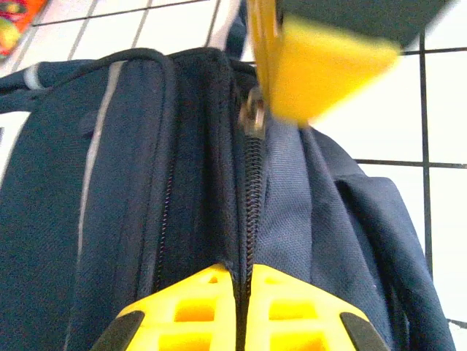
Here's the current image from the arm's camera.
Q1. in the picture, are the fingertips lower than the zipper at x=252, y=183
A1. yes

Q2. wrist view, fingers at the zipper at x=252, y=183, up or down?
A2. up

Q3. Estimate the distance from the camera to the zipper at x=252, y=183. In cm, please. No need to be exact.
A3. 10

